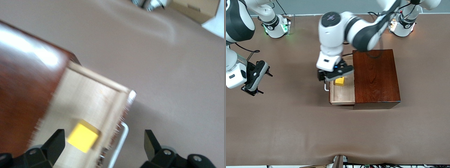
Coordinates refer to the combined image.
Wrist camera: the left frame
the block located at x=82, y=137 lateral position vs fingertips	58 mm left.
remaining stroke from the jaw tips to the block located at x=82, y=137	134 mm.
